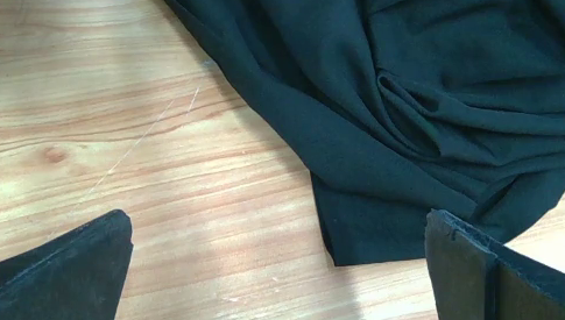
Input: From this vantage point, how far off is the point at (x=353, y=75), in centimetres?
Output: It's 21 cm away.
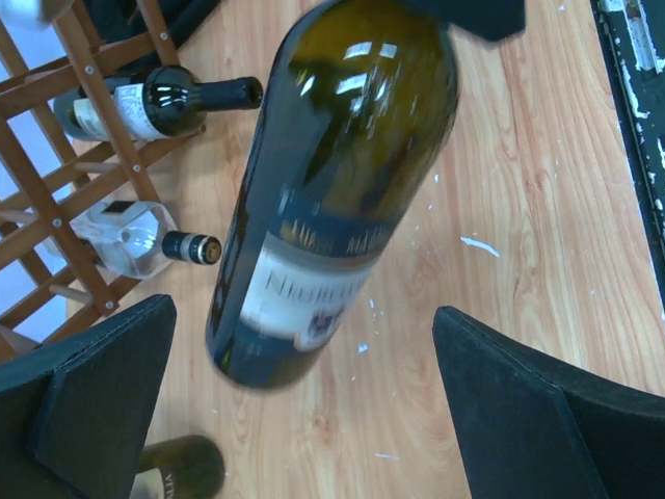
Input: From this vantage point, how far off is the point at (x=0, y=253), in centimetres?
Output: It's 37 cm away.
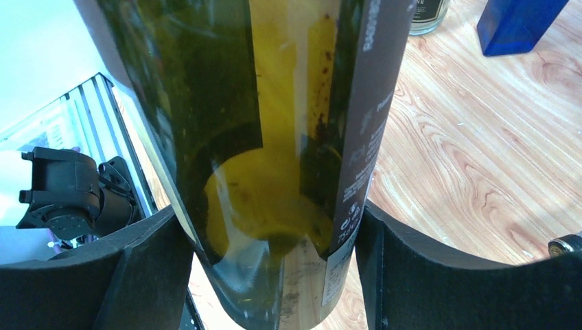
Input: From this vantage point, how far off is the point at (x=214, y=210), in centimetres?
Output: It's 8 cm away.
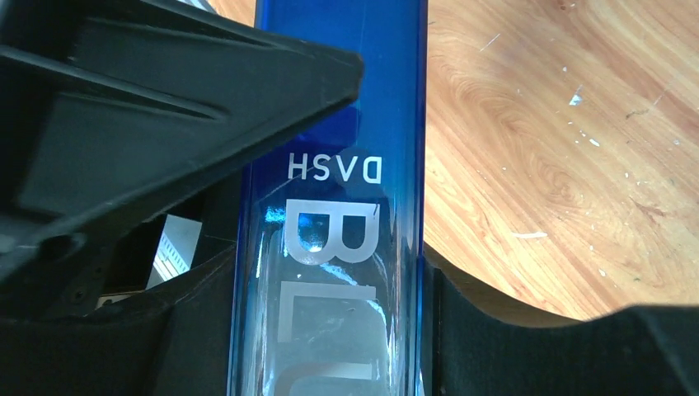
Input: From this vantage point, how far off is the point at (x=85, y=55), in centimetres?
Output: It's 9 cm away.
